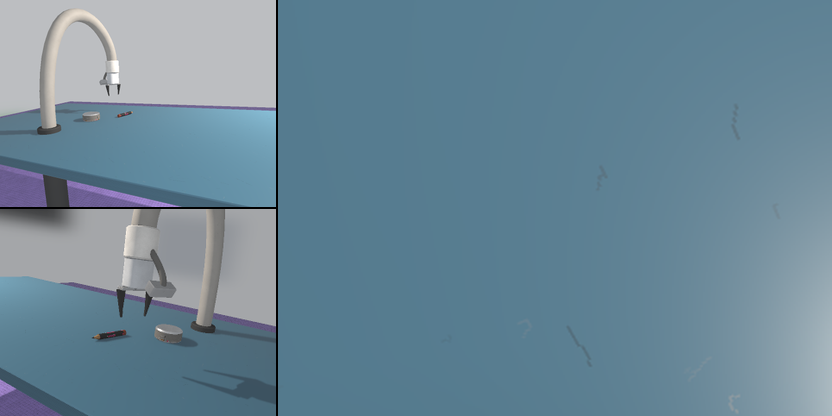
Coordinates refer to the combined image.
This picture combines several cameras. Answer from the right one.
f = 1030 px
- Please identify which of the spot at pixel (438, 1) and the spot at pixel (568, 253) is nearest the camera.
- I'd say the spot at pixel (438, 1).
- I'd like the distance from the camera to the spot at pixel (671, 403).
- I'd say 22.6 centimetres.
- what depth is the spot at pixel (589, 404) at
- About 22.4 centimetres.
